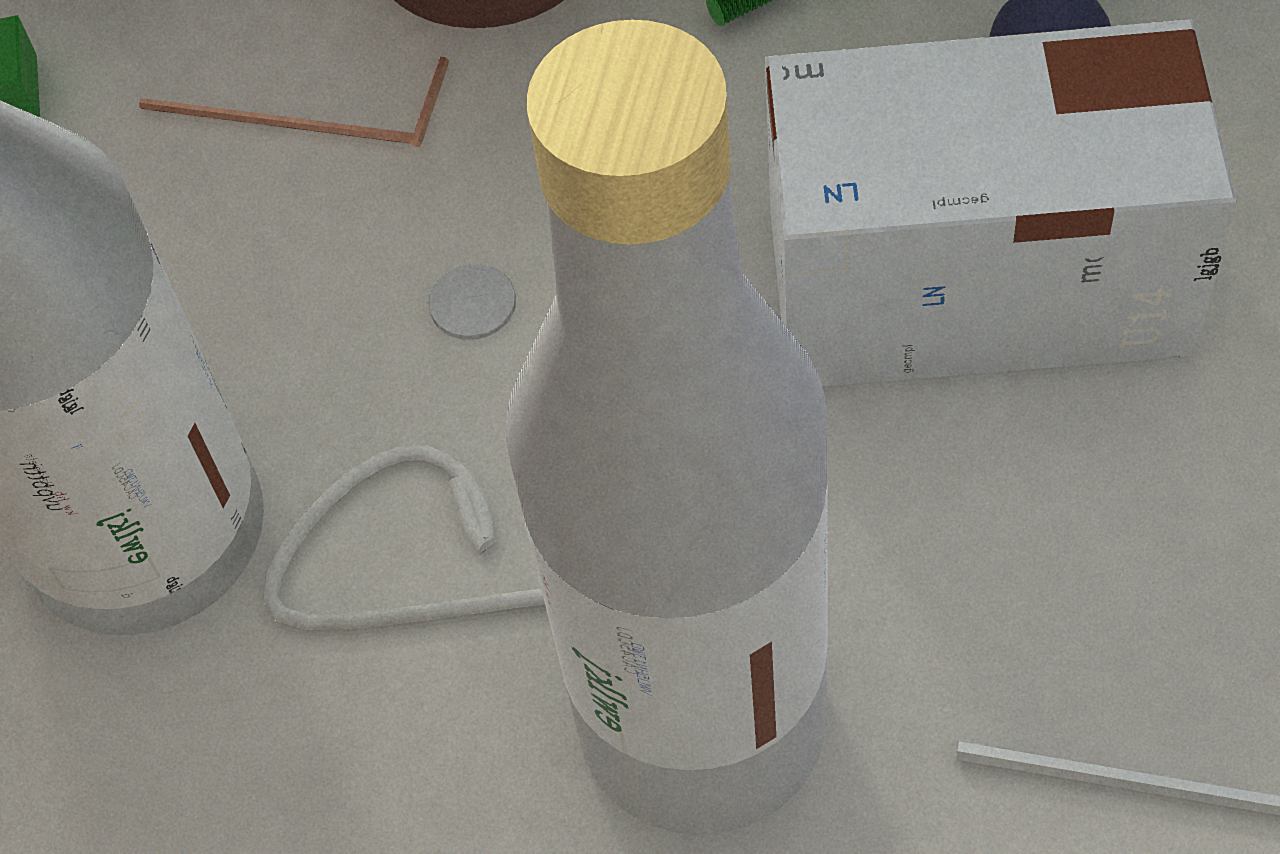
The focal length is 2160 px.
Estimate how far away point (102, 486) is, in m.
0.484
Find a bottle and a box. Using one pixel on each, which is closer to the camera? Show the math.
Bottle: at (669, 448), depth: about 37.0 cm
Box: at (996, 201), depth: about 50.9 cm
Depths: 37.0 < 50.9
Answer: bottle
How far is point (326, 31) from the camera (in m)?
0.642
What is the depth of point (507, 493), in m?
0.556
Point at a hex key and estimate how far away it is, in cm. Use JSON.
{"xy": [315, 124], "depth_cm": 62.0}
